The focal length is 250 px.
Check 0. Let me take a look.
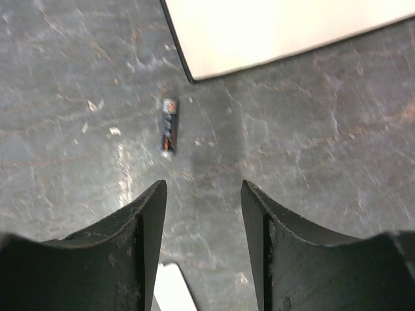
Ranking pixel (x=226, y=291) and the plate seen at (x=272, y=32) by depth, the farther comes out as pixel (x=226, y=291).
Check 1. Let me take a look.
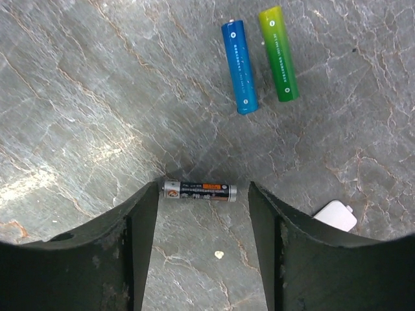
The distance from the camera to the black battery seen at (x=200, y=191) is 0.147 meters.
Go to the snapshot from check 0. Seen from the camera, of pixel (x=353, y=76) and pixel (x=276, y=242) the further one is pixel (x=353, y=76).
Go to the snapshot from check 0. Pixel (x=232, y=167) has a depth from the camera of 0.198 meters.
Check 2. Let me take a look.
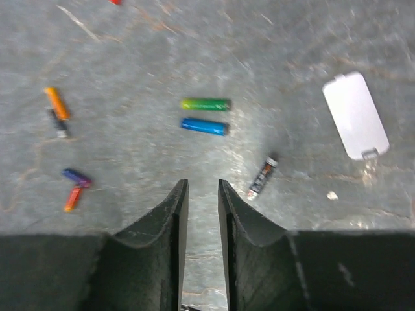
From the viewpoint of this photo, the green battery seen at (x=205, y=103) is 0.222 meters away.
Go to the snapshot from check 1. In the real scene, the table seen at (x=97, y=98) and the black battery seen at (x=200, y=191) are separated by 0.075 meters, point to point.
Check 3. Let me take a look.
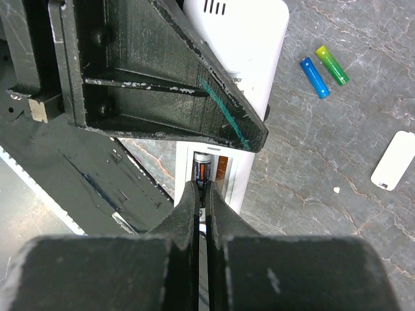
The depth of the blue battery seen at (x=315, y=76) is 0.247 meters.
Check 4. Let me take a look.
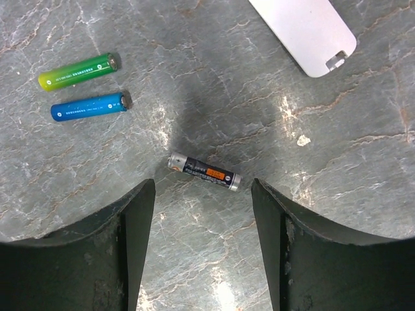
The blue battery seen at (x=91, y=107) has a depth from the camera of 0.138 meters.
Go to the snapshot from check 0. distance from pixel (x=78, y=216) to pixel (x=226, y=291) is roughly 0.135 meters
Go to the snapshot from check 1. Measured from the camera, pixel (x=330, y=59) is 0.128 meters away.
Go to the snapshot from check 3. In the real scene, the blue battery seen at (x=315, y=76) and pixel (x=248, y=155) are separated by 0.164 meters, point to point.
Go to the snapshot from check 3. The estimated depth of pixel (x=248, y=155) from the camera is 0.130 meters.
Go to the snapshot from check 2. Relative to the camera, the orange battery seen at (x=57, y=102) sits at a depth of 0.304 meters.
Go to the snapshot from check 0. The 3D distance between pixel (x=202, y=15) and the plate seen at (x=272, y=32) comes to 0.049 meters.
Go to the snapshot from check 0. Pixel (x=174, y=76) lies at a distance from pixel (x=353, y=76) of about 0.136 meters.
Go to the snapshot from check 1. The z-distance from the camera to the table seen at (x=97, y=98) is 0.131 meters.
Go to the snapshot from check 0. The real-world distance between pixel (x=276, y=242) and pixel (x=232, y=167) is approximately 0.121 meters.
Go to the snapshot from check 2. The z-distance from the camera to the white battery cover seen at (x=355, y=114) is 0.182 meters.
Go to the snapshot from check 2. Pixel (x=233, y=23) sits 0.211 meters from the camera.
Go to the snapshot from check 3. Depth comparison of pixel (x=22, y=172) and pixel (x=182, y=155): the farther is pixel (x=22, y=172).
